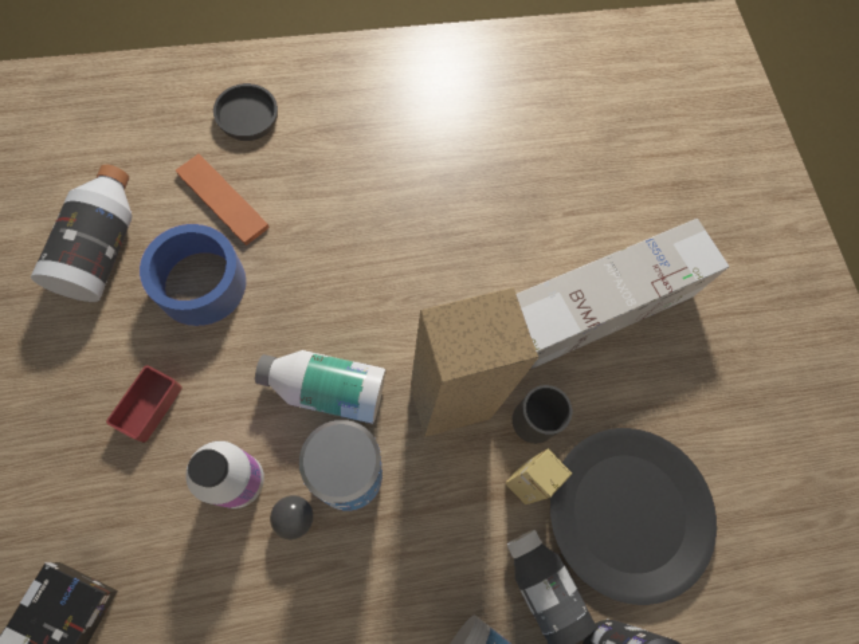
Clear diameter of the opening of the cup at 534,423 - 42 mm
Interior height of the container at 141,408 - 22 mm
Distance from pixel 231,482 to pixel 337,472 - 98 mm
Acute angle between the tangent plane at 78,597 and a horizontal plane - 0 degrees
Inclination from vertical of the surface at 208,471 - 90 degrees
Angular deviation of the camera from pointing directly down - 20 degrees
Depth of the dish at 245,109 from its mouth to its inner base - 12 mm
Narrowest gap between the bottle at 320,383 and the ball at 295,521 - 81 mm
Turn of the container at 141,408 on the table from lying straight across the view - 63 degrees
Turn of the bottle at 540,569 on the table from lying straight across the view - 63 degrees
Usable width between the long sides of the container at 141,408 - 32 mm
